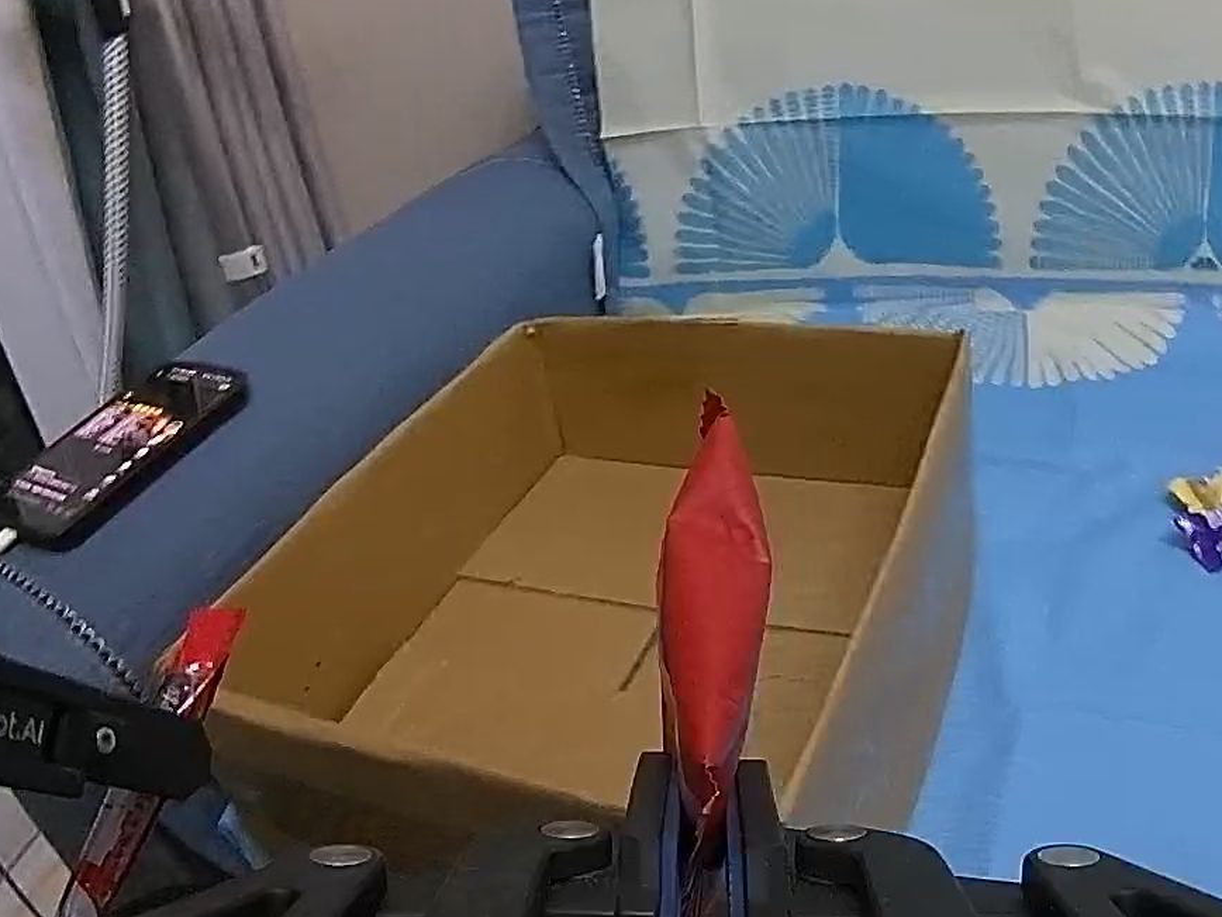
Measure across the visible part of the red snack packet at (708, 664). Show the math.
Physical size ≈ 1.2 cm
Edges: (660, 664), (758, 664)
Size in pixels = 758 - 660 = 98 px
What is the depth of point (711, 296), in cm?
89.4
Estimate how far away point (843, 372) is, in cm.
58.1
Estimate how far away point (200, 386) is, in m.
0.55
